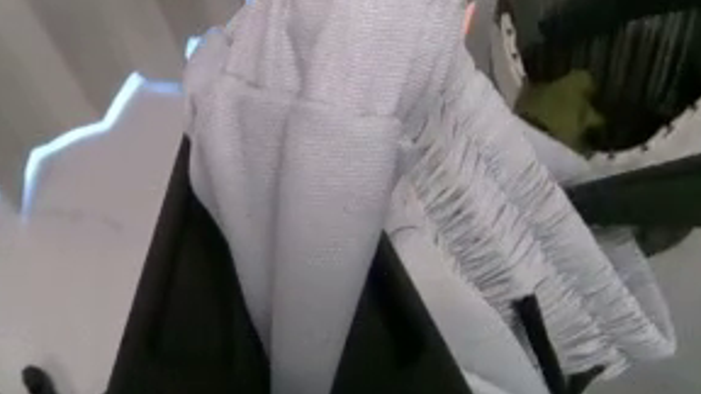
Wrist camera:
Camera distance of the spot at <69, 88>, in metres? ~1.445 metres
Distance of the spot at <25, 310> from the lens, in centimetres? ~134.5 centimetres
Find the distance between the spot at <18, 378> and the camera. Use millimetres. ~1276 millimetres
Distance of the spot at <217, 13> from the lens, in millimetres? ~1583 millimetres
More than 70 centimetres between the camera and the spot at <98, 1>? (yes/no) yes
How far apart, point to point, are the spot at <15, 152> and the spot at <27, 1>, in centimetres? ~32.3 centimetres
